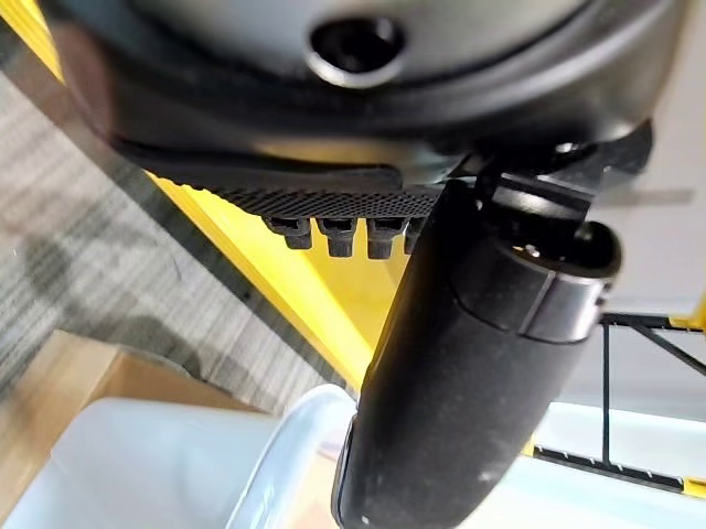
> From this vantage point, how far off is the surface at <363, 200>?
8.4 cm.
> From this vantage point, how far off is the surface at <384, 367>?
7.3 cm.
> From this vantage point, how far off is the surface at <121, 298>?
49.4 cm.
